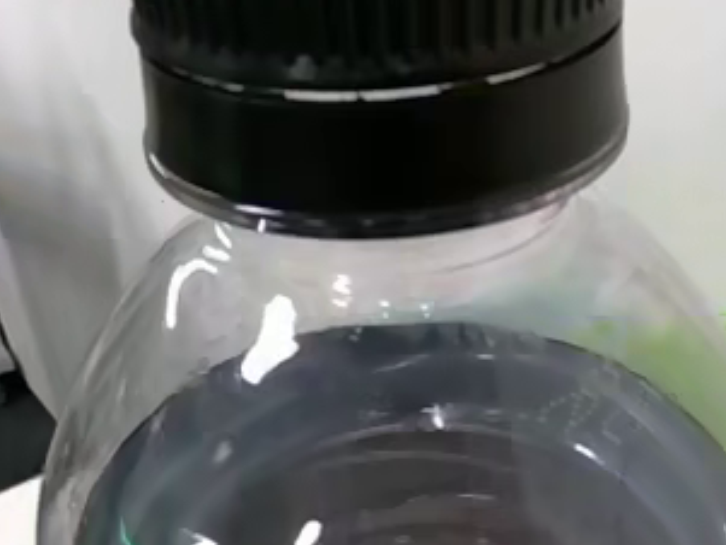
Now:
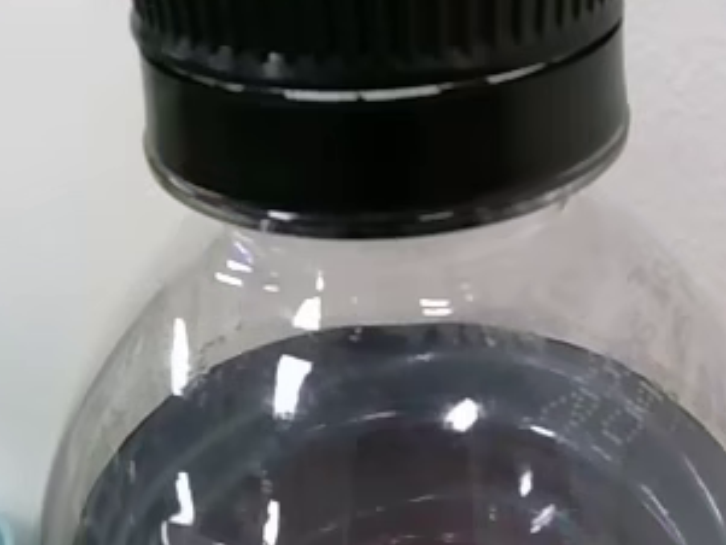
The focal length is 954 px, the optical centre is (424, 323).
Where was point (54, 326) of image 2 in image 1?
[668, 114]
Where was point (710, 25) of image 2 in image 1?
out of view
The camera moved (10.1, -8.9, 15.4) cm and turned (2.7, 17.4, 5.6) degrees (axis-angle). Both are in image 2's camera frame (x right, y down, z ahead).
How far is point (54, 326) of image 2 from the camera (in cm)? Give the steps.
In image 1: (668, 114)
Lens distortion: small
Without the rotation = (668, 114) rotated by (-2.7, -17.4, -5.6) degrees = (354, 158)
Disparity in x = 354 - 54 = 300 px
Pixels from centre = 354 - 424 = -70 px
Depth = (focal length * move right - pixels from centre * move ahead) / disparity = (954 * 10.1 - (-70) * 15.4) / 300 = (9635.4 - (-1078)) / 300 = 10713.4 / 300 = 35.7 cm
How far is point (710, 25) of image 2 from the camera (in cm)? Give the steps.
In image 1: out of view, so can't triangulate
Depth by eye ~ 19.3 cm
